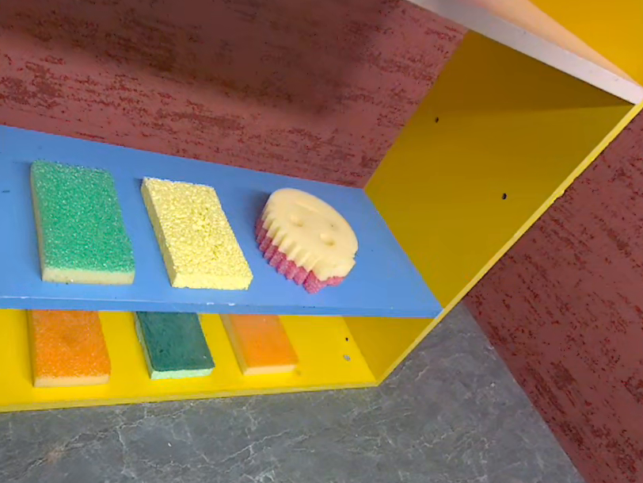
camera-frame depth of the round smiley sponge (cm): 52.1
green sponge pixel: [81, 224]
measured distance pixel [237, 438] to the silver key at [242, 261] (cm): Not in the image.
